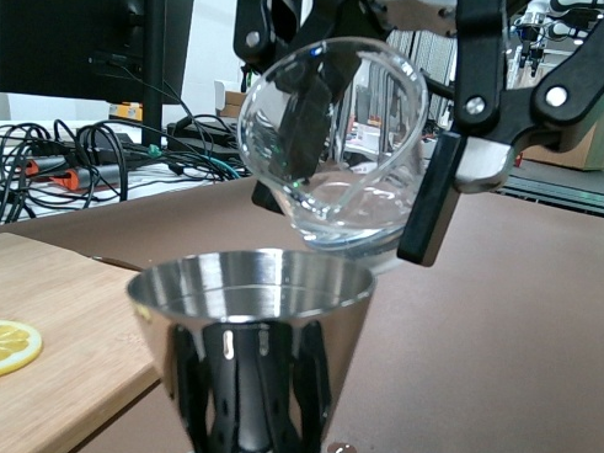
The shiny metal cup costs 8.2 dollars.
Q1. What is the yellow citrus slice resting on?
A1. The citrus slice is resting on a light wooden board.

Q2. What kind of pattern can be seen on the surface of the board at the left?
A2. Light wood grain

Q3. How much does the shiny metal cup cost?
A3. The shiny metal cup costs 8.2 dollars.

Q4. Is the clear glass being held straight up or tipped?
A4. Tipped to one side

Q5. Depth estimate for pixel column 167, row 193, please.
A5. ~0.733m

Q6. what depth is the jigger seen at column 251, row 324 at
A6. ~0.075m

